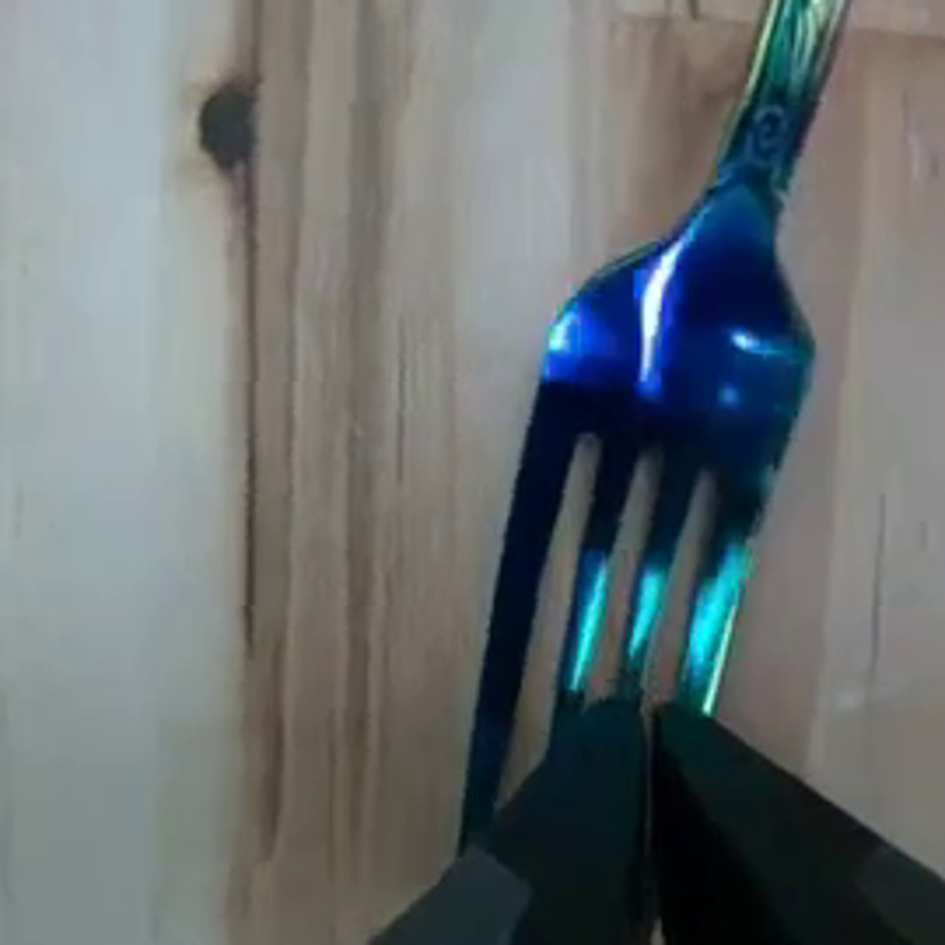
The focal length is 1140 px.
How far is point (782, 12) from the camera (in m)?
0.116
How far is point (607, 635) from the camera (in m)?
0.114
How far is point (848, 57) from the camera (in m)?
0.117
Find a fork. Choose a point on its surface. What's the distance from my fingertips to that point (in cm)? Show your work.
Where the fingertips would meet: at (656, 752), depth ≈ 10.9 cm
Fork: at (677, 351), depth ≈ 11.2 cm
Forward = object depth − fingertip depth = 11.2 − 10.9 = 0.3 cm
Right of the fingertips ≈ 0.2 cm
Down from the fingertips ≈ -3.9 cm
Straight-line distance = √(forward² + right² + down²) = √(0.3² + 0.2² + (-3.9)²) = 3.9 cm
